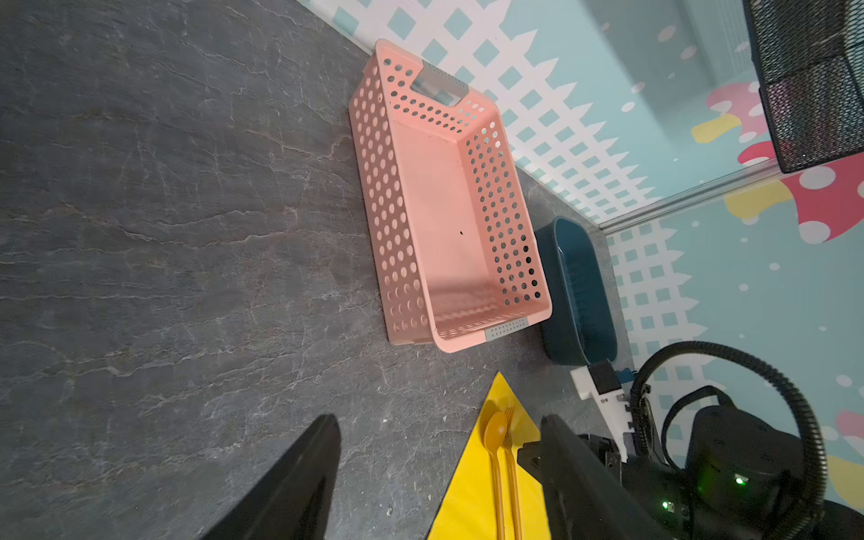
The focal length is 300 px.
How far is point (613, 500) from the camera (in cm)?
6.3
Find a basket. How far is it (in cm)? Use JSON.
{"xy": [454, 244], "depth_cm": 42.0}
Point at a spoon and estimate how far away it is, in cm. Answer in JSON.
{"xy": [496, 428], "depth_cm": 36.1}
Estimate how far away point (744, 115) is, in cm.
57.5
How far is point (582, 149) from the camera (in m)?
0.644
